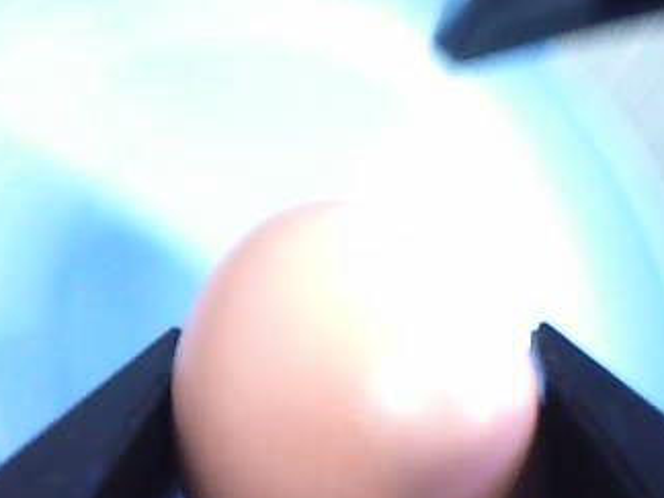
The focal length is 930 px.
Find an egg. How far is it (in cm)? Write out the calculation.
Position in the image: (355, 388)
Endpoints: (175, 410), (537, 410)
Apparent span = 537 − 175 = 362 px
Physical span ≈ 3.9 cm
Depth = focal length × physical span / apparent span = 930 × 3.9 / 362 = 10.0 cm
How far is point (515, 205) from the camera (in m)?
0.285
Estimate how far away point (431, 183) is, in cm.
27.4
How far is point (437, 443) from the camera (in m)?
0.091
